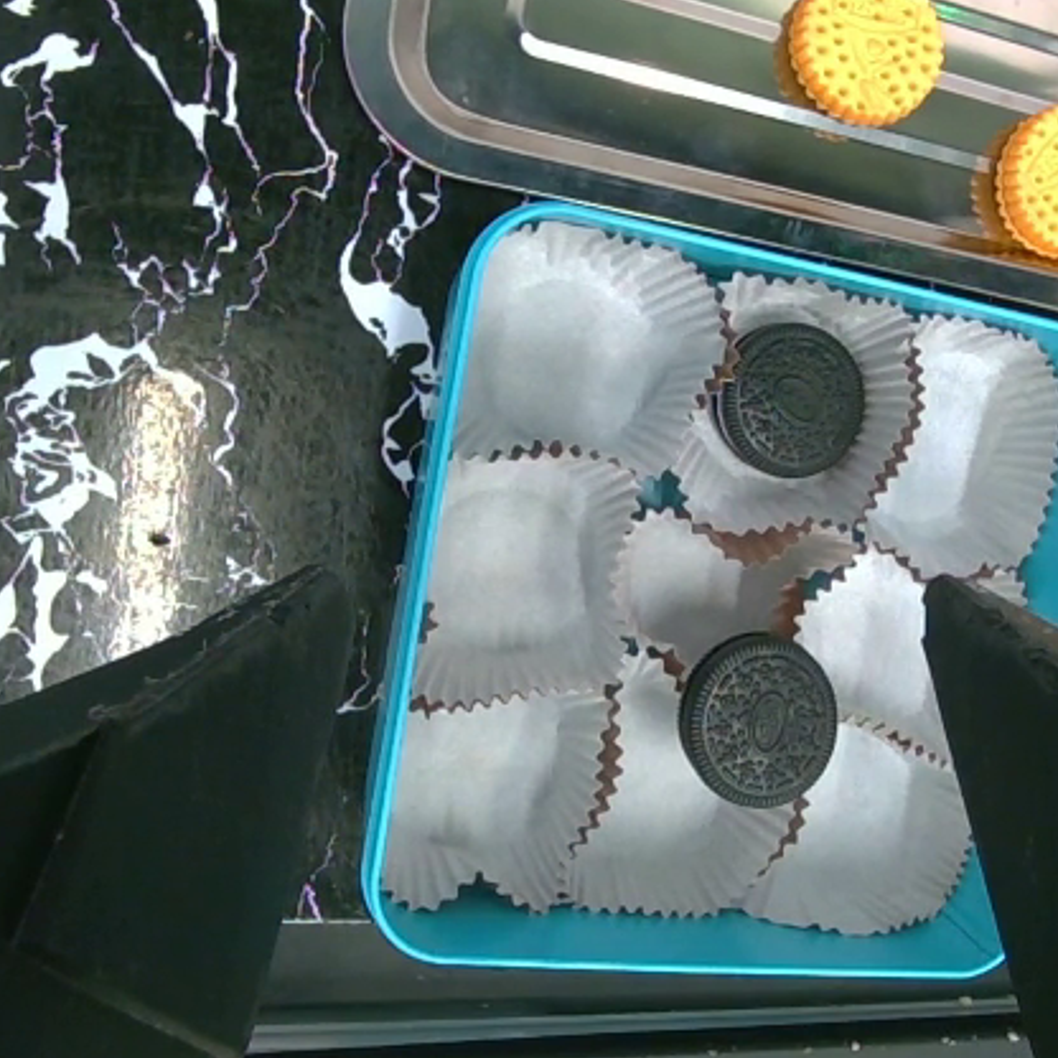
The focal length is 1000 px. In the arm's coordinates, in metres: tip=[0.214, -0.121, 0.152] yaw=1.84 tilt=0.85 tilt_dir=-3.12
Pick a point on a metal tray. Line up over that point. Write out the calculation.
Metal tray: pixel (563, 13)
Spot straight below the gripper: (517, 511)
Error right in the image ~ 0.012 m
Error up in the image ~ 0.142 m
Image right, in the arm's axes = (cos(yaw), sin(yaw)) = (cos(1.84), sin(1.84)) = (-0.266, 0.964)
Image up, in the arm's axes = (-sin(yaw), cos(yaw)) = (-0.964, -0.266)
Move = error right * image right + error up * image up = 0.012 * (-0.266, 0.964) + 0.142 * (-0.964, -0.266) = (-0.140, -0.026) m
Target = tip + move = (0.214, -0.121) + (-0.140, -0.026) = (0.074, -0.147) m
Distance to move = sqrt((-0.140)**2 + (-0.026)**2) = 0.142 m
Lined up to begin with (within 0.02 m)? 0.142 >= 0.02, so no
